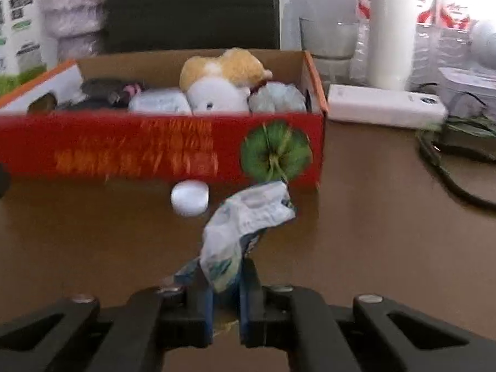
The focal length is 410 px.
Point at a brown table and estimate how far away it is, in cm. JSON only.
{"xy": [388, 260], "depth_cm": 26.1}
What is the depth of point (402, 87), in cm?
50.0
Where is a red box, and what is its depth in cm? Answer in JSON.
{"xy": [157, 150], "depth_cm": 33.6}
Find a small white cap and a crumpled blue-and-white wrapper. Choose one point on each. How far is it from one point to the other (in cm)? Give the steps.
Small white cap: pixel (190, 197), depth ~ 32.2 cm
Crumpled blue-and-white wrapper: pixel (244, 222), depth ~ 11.3 cm
Difference across the image ~ 3.4 cm
Depth difference = 32.2 - 11.3 = 20.9 cm
Straight-line distance = sqrt(difference across the image**2 + depth difference**2) = sqrt(3.4**2 + 20.9**2) = 21.2 cm
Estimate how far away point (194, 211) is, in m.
0.32
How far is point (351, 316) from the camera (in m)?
0.09
